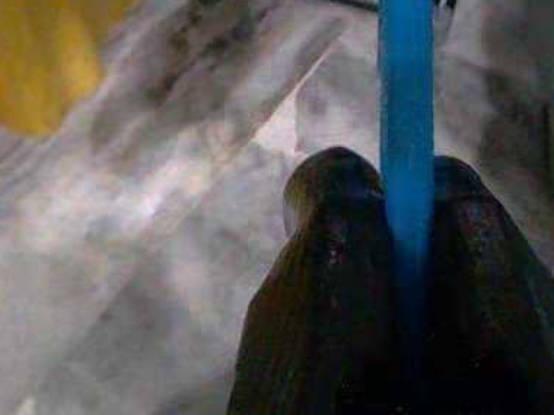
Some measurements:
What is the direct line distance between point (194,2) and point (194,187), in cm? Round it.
~35 cm
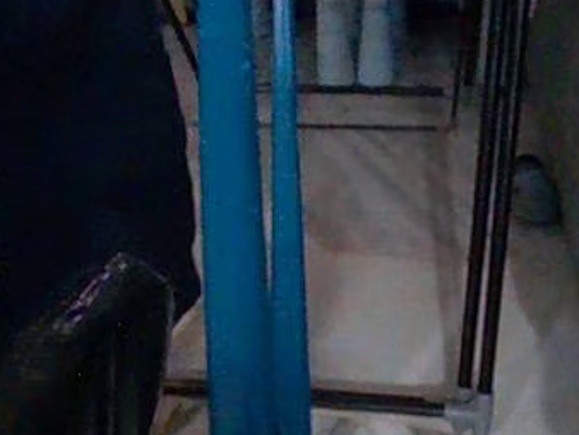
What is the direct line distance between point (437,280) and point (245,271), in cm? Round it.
~94 cm
